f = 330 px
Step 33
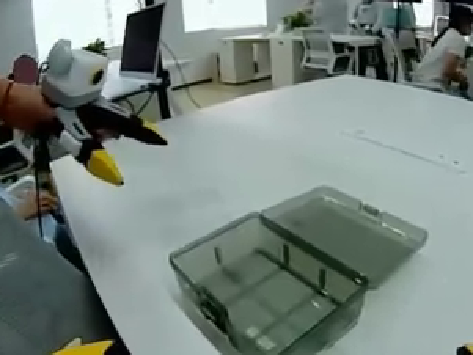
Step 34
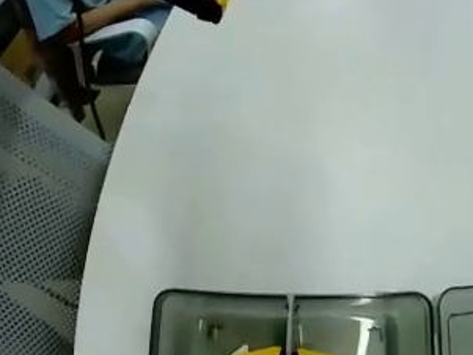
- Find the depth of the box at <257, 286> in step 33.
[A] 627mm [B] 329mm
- B
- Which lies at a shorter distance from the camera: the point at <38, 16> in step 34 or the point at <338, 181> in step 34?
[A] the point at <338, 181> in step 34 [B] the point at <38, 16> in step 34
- A
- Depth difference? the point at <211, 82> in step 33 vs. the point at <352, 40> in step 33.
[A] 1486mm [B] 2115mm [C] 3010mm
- B
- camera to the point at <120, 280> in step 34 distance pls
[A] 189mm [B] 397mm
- A
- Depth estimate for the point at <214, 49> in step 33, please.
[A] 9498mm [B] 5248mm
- B
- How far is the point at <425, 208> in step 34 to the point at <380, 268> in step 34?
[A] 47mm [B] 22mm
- A
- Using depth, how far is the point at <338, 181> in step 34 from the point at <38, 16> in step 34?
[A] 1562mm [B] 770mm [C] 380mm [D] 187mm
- B
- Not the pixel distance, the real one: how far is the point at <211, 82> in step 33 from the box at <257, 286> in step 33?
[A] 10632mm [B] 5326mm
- B
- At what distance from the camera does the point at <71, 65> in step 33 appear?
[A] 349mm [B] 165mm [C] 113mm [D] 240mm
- A
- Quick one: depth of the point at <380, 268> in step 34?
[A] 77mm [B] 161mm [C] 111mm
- B
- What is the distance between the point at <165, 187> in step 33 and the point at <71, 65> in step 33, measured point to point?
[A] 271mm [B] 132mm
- A
